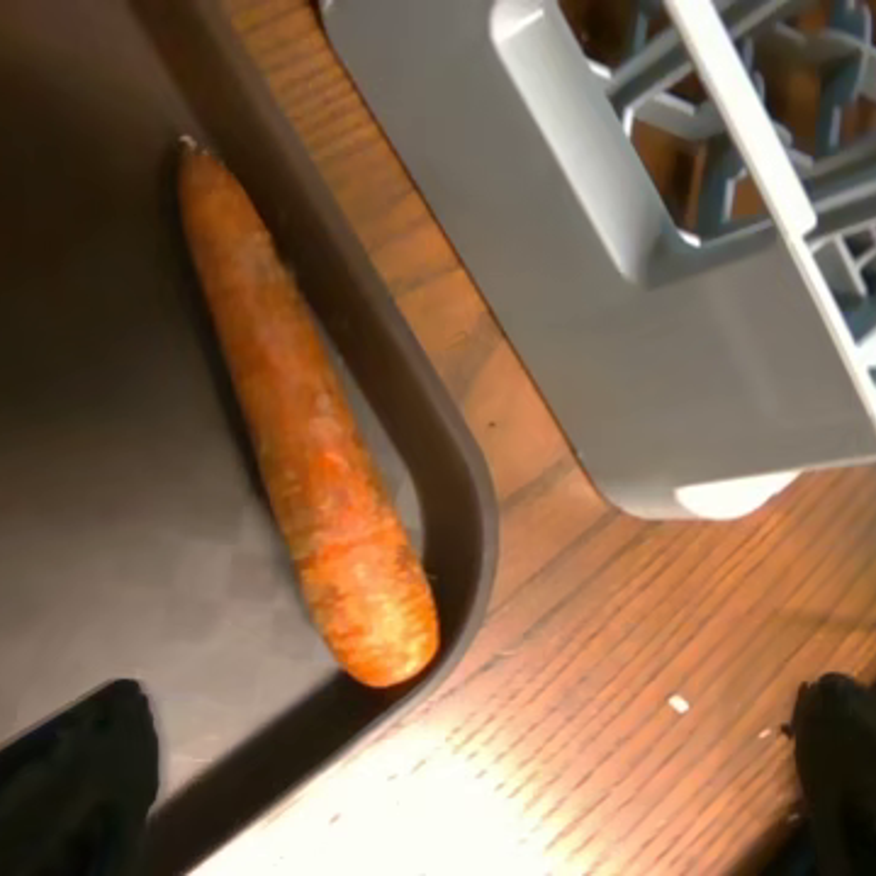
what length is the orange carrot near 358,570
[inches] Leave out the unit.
5.0
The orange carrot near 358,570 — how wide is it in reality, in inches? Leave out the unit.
0.8
